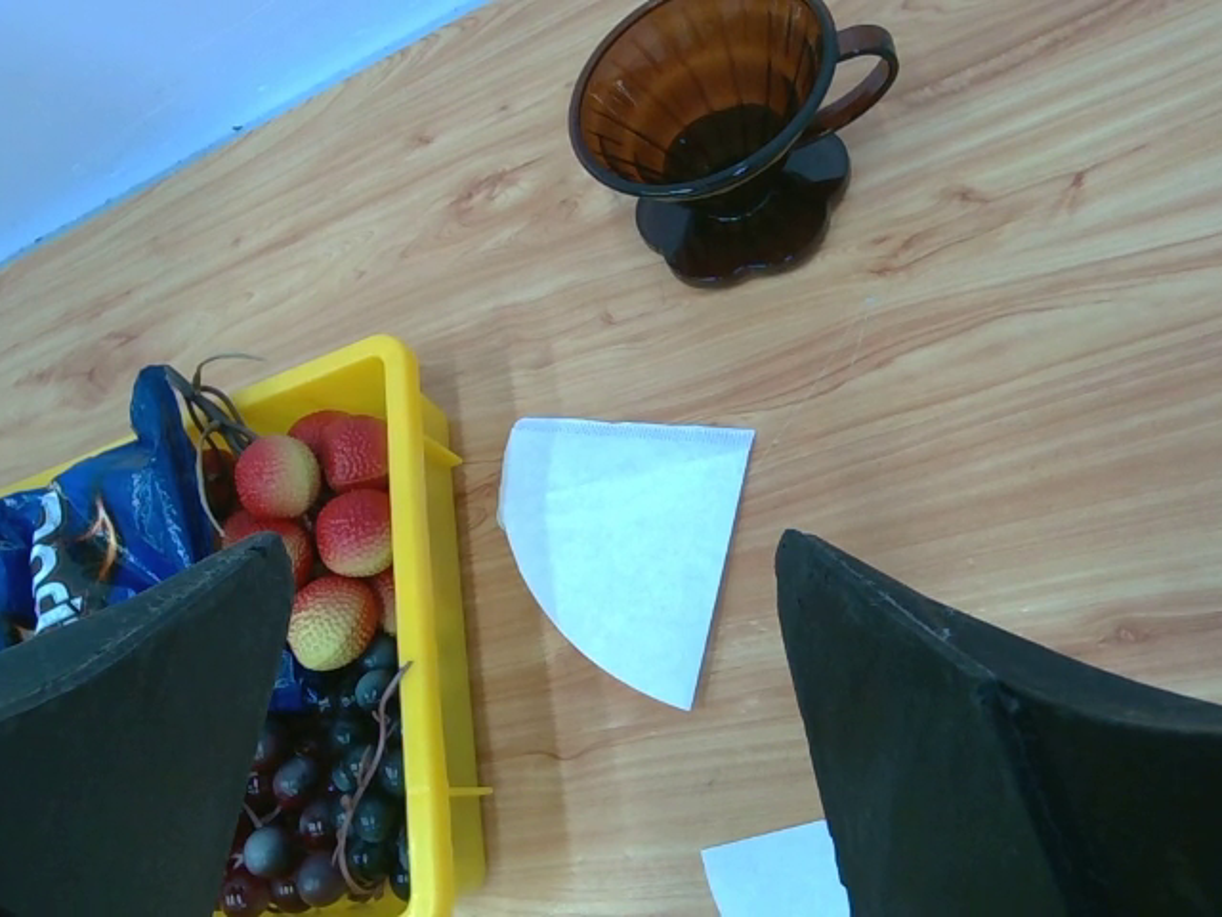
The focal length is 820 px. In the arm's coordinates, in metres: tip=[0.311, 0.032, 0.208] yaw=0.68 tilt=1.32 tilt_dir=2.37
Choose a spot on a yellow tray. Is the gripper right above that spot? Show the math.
Yellow tray: at (359, 381)
Spot straight below the gripper: (746, 690)
Error right in the image ≈ -0.152 m
Error up in the image ≈ 0.143 m
Image right, in the arm's axes = (cos(yaw), sin(yaw)) = (cos(0.68), sin(0.68)) = (0.778, 0.629)
Image up, in the arm's axes = (-sin(yaw), cos(yaw)) = (-0.629, 0.778)
Move = error right · image right + error up · image up = -0.152 · (0.778, 0.629) + 0.143 · (-0.629, 0.778) = (-0.208, 0.016) m
New position = tip + move = (0.311, 0.032) + (-0.208, 0.016) = (0.103, 0.048) m
Length of the move = √((-0.208)² + 0.016²) = 0.209 m
Lined up (within 0.02 m)? 0.209 ≥ 0.02, so no
